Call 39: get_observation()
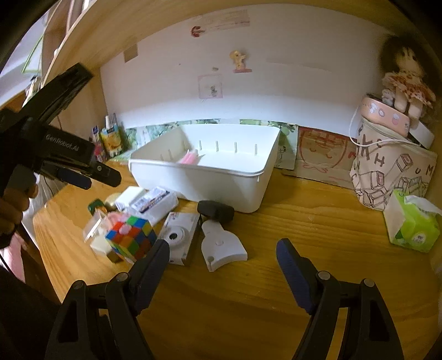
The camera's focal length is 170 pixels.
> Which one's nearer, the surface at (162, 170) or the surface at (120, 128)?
surface at (162, 170)
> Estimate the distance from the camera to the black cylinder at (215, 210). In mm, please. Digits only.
268
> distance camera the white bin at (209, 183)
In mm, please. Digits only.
272
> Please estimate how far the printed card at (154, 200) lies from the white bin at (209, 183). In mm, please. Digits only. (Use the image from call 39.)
106
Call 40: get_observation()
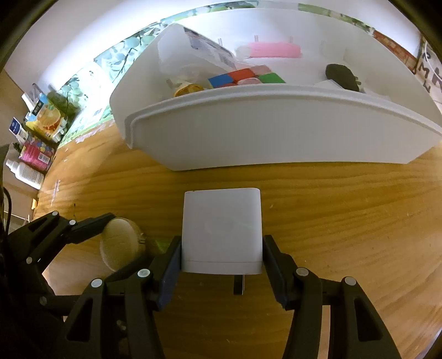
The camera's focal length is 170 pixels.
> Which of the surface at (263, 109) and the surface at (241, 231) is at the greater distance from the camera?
surface at (241, 231)
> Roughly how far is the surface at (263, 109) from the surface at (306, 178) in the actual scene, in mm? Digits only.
84
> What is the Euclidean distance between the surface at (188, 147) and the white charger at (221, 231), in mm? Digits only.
59
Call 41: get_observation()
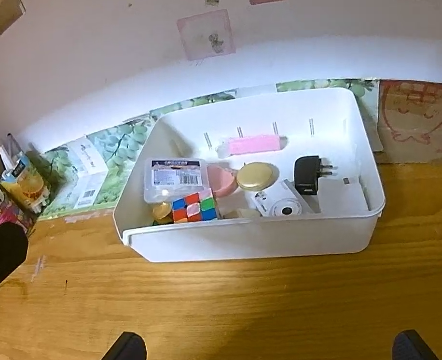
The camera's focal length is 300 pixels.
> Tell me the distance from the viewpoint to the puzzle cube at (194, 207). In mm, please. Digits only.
363
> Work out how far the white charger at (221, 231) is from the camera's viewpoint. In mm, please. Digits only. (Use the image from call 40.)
102
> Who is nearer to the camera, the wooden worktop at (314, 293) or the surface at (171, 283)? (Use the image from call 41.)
wooden worktop at (314, 293)
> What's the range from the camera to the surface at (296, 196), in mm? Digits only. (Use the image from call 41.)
369
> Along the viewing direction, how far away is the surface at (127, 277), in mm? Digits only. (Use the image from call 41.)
392
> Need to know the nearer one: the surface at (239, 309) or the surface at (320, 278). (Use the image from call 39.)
surface at (320, 278)
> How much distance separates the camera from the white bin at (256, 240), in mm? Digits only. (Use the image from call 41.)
310
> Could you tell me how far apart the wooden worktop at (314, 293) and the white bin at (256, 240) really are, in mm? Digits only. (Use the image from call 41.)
87
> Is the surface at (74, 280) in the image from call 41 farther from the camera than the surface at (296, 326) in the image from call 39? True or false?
True
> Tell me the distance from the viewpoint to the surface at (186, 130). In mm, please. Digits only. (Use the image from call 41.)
513
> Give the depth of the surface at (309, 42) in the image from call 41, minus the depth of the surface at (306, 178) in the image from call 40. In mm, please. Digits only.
242
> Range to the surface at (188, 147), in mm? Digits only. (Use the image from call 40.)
110
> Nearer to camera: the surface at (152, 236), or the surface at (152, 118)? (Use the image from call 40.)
surface at (152, 118)
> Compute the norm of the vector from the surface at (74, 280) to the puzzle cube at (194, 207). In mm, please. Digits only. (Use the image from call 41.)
248
